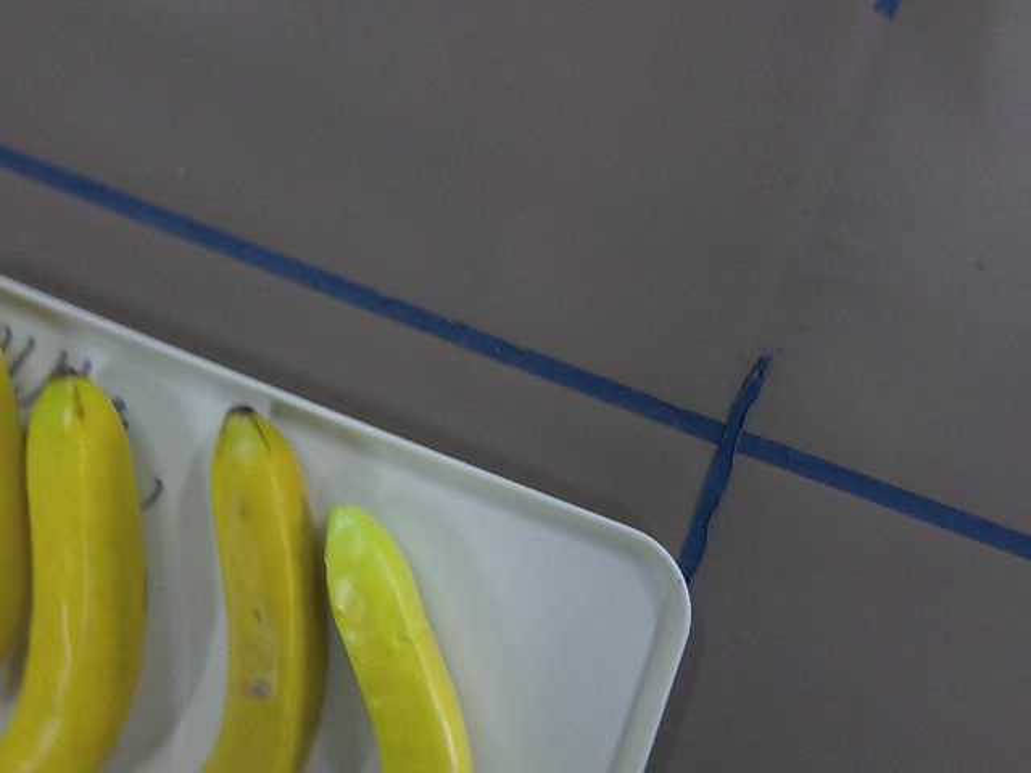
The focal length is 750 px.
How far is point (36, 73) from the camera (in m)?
0.35
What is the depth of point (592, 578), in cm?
32.0
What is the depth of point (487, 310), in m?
0.34
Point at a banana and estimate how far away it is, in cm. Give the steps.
Pixel: (389, 636)
Opposite edges: (350, 656), (430, 631)
Apparent span = √((430 - 350)² + (656 - 631)²) = 84 px
Actual span ≈ 3.2 cm
Distance from the camera = focal length · actual span / apparent span = 750 · 3.2 / 84 = 28.6 cm
